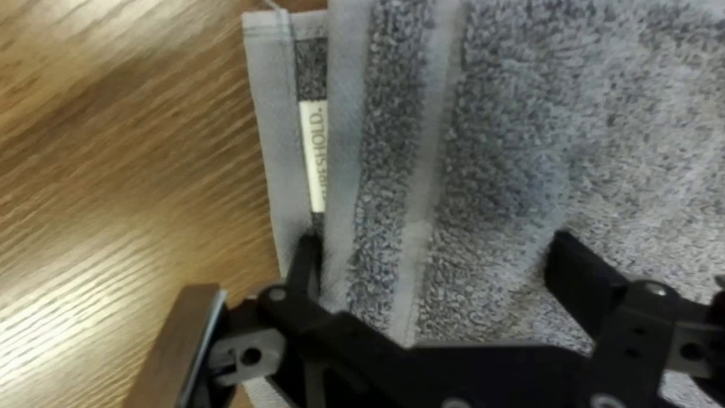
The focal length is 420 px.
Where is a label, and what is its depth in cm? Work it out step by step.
Pixel: (313, 108)
Endpoints: (313, 101), (317, 212)
Span in the image = sqrt((317 - 313)^2 + (212 - 101)^2) = 111 px
Actual span ≈ 4.1 cm
Distance = focal length * actual span / span in the image = 420 * 4.1 / 111 = 15.5 cm
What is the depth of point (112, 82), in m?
0.15
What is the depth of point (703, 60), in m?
0.14
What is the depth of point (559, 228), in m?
0.16
